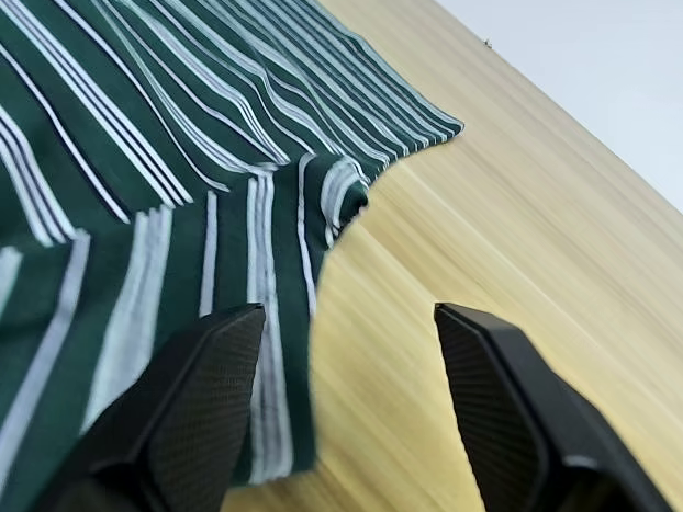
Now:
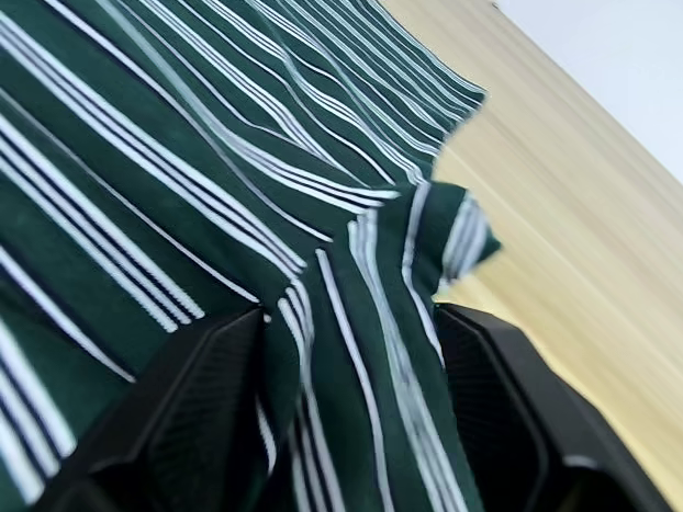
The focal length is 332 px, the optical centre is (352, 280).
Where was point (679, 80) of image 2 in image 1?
[660, 111]
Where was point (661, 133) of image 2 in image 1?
[646, 161]
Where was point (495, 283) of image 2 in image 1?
hidden
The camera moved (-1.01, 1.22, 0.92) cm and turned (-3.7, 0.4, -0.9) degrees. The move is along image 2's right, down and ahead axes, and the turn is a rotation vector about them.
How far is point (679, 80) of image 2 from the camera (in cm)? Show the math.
Match in image 1: (660, 111)
Lens distortion: too large to triangulate
Estimated depth ≈ 47.7 cm
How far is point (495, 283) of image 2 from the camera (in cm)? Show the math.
Match in image 1: hidden, so can't triangulate
Estimated depth ≈ 15.9 cm
